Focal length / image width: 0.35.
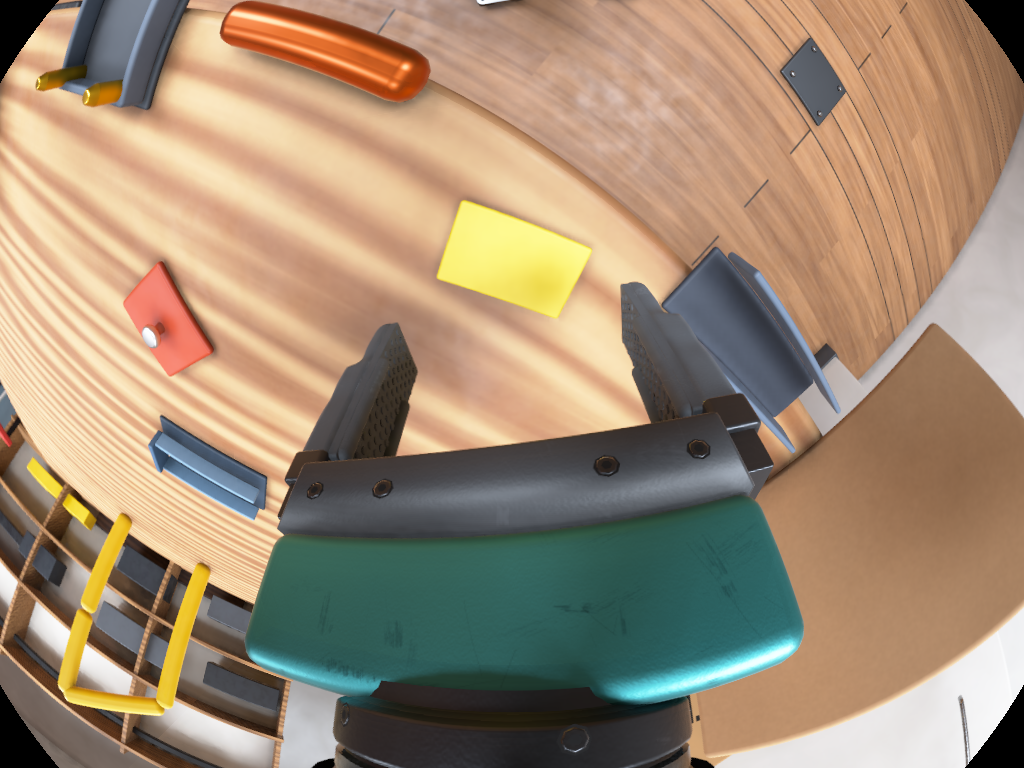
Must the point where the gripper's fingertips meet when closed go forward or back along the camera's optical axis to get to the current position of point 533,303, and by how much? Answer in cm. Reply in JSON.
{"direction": "forward", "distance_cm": 5.0}

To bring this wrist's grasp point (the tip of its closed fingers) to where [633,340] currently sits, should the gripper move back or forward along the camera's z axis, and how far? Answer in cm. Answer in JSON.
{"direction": "back", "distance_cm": 1.9}

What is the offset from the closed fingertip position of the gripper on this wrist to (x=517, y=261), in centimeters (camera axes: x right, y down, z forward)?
(0.3, -4.3, 3.4)

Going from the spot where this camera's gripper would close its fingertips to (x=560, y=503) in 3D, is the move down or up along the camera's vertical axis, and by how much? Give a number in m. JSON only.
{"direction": "down", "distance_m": 0.043}

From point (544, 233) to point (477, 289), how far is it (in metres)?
0.049

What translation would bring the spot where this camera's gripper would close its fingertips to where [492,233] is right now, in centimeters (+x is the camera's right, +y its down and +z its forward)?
(-1.0, -5.5, 2.4)

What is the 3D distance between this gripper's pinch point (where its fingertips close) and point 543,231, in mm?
63

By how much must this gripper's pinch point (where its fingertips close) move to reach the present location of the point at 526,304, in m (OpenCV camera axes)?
(0.008, -0.022, 0.050)

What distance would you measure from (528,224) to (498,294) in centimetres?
4.4

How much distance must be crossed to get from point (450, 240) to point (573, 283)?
0.235 ft

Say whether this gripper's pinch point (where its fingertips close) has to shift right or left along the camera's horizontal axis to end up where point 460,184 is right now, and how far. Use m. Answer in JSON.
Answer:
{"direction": "left", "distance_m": 0.026}

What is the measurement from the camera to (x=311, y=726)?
1892 millimetres

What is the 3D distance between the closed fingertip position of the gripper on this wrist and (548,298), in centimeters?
5.8

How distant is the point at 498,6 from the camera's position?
51.4cm

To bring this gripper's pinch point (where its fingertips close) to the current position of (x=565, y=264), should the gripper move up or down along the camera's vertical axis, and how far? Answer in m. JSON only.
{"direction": "up", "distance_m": 0.042}

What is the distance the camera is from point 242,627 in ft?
5.221

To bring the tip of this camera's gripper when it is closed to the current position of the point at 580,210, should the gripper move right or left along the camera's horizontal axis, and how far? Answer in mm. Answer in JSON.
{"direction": "right", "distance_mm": 36}

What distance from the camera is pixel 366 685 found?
3.6 cm

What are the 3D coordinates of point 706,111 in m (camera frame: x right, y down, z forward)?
(0.519, -0.727, 0.659)

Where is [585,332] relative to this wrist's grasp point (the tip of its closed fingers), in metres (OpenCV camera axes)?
(0.046, -0.009, 0.067)
